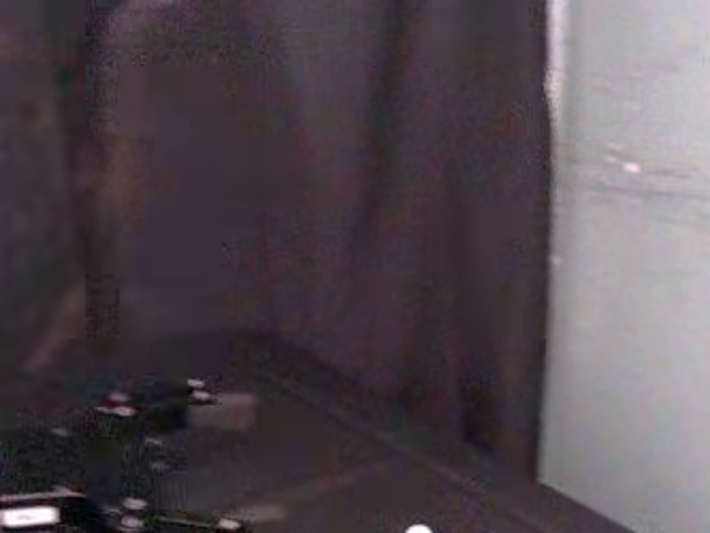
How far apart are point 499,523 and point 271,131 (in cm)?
48.3

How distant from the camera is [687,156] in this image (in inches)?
31.46

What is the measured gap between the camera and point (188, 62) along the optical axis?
823 millimetres

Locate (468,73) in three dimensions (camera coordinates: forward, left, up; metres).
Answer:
(0.882, -0.117, 0.200)

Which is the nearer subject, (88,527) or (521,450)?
(88,527)

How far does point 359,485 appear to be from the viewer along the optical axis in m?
0.599

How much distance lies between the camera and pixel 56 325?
83.5 centimetres

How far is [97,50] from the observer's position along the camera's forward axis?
2.569 feet

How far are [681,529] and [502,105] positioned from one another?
1.590 ft

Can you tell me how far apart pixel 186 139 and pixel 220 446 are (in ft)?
1.089

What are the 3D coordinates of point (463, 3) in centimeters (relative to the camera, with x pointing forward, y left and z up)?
(86.5, -11.1, 26.7)

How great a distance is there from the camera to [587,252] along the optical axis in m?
0.914

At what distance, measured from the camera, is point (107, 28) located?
0.782 m

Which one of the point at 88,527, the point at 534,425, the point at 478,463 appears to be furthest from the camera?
the point at 534,425

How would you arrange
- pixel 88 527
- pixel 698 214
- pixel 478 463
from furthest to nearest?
pixel 698 214 > pixel 478 463 > pixel 88 527

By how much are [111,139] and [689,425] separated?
0.640 m

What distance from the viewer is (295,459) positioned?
640 millimetres

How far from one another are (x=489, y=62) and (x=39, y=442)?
636 mm

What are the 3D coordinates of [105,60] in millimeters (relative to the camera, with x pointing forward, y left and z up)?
(789, 232, 191)

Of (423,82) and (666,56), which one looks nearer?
(666,56)

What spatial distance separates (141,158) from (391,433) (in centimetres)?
37.2

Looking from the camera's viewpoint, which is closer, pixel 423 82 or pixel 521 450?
pixel 423 82

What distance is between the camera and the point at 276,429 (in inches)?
27.17
